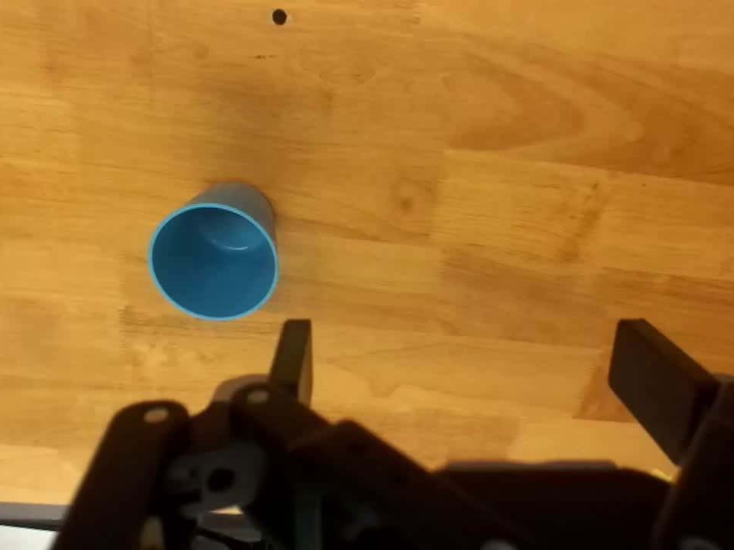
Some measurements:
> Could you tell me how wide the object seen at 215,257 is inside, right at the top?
~7.2 centimeters
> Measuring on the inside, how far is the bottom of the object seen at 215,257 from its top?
~7.9 centimeters
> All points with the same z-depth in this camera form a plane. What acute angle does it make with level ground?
~26°
